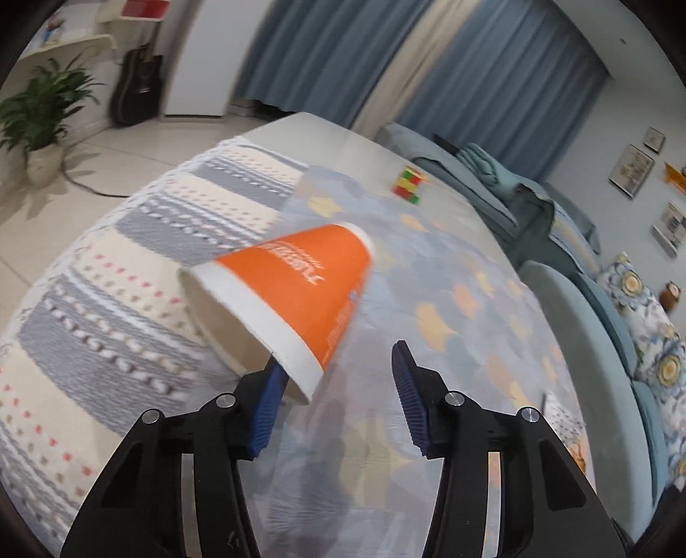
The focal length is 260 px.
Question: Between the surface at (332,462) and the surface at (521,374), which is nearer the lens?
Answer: The surface at (332,462)

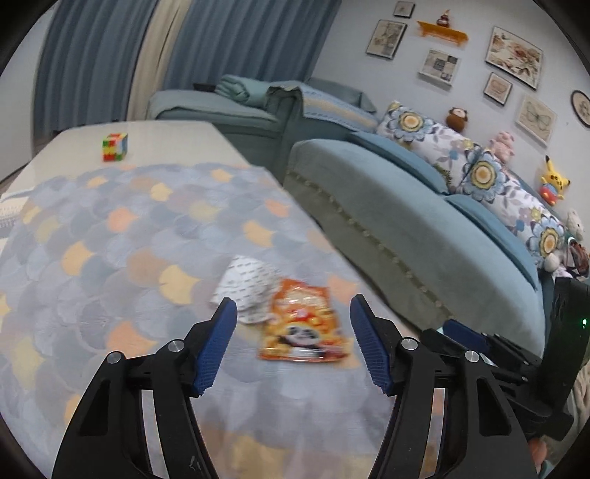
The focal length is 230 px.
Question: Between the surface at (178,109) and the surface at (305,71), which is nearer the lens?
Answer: The surface at (178,109)

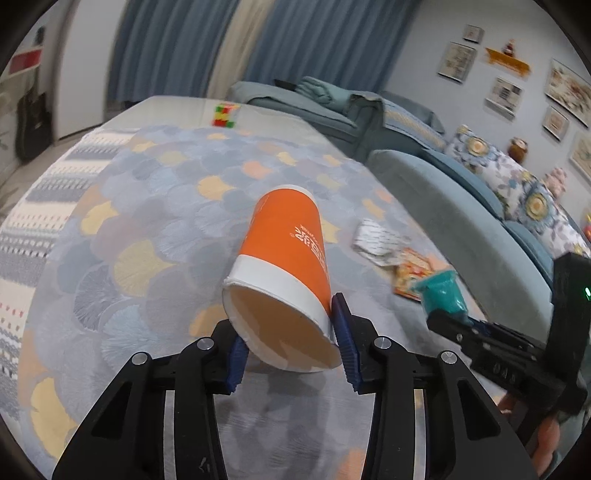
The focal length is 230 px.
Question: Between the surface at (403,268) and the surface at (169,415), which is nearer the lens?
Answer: The surface at (169,415)

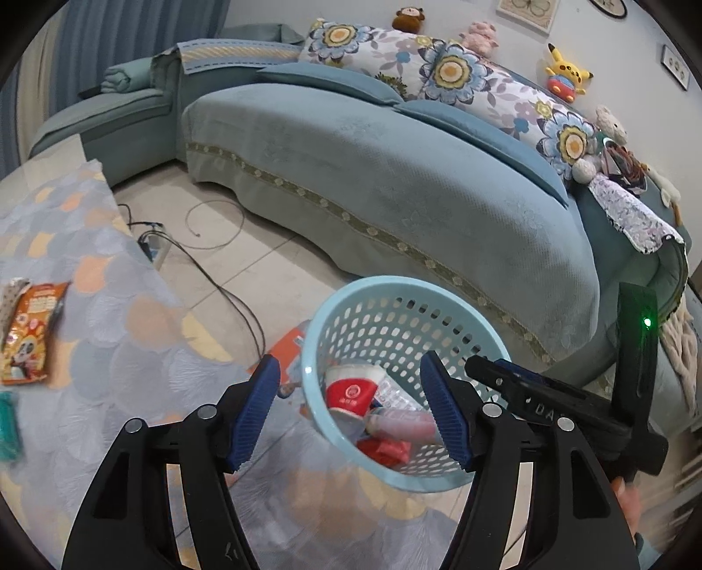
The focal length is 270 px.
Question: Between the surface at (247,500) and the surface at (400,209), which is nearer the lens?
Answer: The surface at (247,500)

